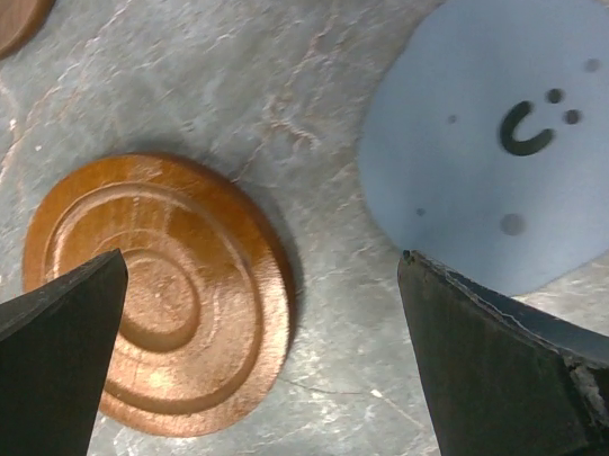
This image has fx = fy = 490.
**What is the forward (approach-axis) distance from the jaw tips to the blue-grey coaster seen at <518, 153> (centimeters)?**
About 1.8 centimeters

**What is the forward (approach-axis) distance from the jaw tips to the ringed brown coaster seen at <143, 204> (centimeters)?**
About 2.5 centimeters

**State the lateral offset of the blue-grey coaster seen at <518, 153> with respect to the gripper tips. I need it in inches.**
2.9 inches right

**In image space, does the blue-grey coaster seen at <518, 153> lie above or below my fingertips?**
Above

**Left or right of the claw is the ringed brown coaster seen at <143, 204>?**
Left

